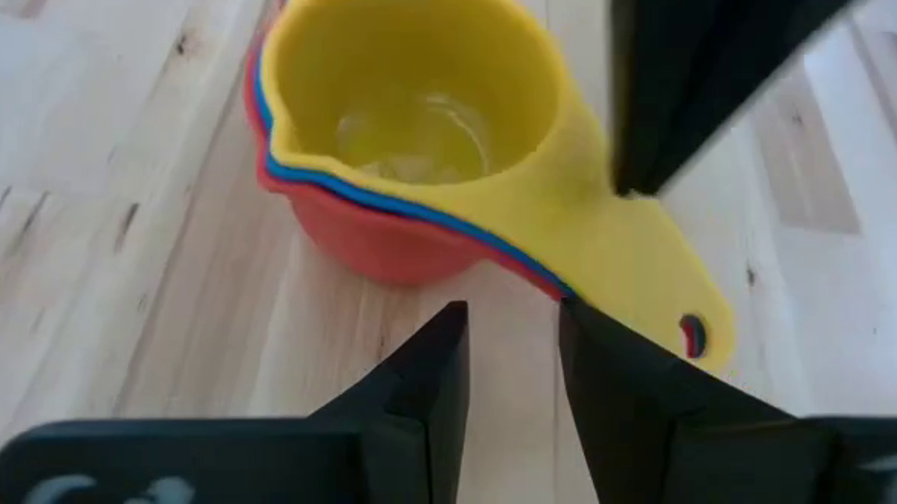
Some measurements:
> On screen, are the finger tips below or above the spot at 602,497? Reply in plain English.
The finger tips appear above the spot at 602,497 in the photo.
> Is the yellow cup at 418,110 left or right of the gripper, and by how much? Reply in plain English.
To line the gripper up with the yellow cup at 418,110, it needs to move 0.026m left.
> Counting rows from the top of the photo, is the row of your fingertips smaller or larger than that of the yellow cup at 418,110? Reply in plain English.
The row number is larger for the fingertips.
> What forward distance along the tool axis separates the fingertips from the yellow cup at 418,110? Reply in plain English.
The forward offset of the yellow cup at 418,110 from the gripper's fingertips along the approach axis is 0.062m.
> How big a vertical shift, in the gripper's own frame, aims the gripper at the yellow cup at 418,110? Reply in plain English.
In gripper coordinates, the vertical delta from the gripper's pointing axis to the yellow cup at 418,110 is 0.040m up.
